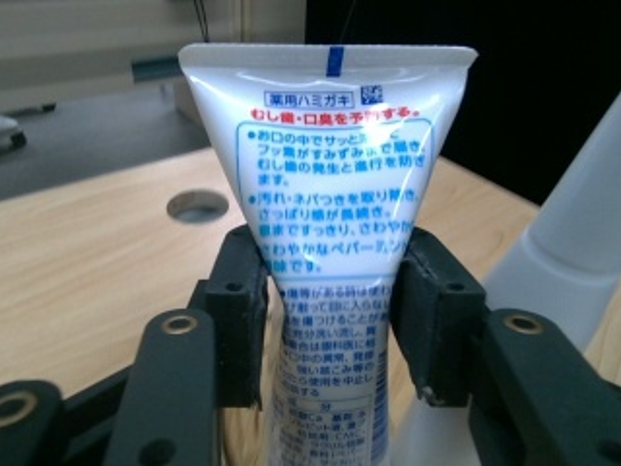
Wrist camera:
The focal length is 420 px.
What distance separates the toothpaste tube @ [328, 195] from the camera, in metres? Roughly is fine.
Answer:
Its depth is about 0.09 m.
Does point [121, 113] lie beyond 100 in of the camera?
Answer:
No
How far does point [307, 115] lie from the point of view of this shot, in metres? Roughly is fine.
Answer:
0.09 m, roughly.
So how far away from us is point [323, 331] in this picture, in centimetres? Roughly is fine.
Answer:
9 cm from the camera.
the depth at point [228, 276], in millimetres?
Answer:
Roughly 79 mm.
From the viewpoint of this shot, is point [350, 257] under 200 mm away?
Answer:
Yes
